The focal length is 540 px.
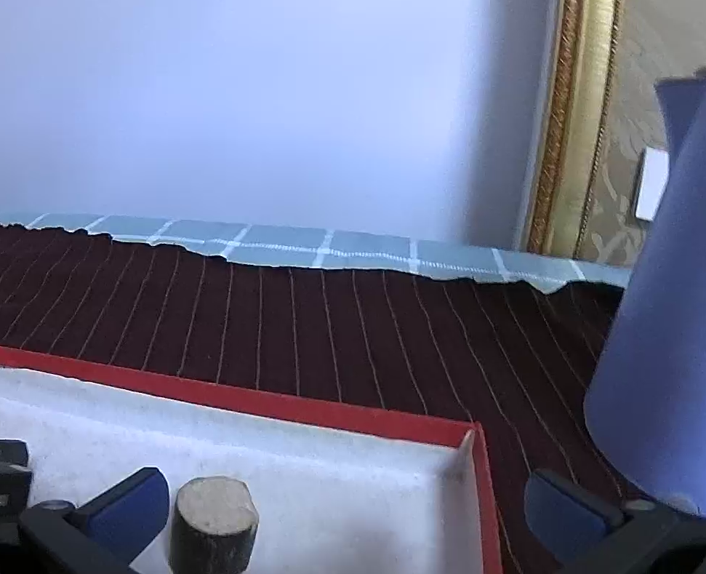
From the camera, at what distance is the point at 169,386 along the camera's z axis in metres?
0.256

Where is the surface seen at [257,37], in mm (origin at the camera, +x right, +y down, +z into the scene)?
(-138, -368, 727)

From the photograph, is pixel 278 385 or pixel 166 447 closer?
pixel 166 447

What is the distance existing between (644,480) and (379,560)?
6.20 inches

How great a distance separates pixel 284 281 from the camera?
0.446 metres

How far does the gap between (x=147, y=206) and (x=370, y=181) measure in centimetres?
38.3

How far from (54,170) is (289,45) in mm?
498

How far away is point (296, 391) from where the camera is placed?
0.315m

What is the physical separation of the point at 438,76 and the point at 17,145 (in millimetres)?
773

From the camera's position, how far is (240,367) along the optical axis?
0.335m

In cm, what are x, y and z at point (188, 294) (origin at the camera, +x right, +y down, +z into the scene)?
(-12.9, 0.4, 41.5)

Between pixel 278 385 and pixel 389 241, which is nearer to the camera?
pixel 278 385

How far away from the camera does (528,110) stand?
691mm

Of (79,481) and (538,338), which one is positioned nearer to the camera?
(79,481)

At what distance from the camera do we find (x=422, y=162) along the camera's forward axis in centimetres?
75.5

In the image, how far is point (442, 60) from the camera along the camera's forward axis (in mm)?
691

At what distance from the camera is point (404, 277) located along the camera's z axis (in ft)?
1.509
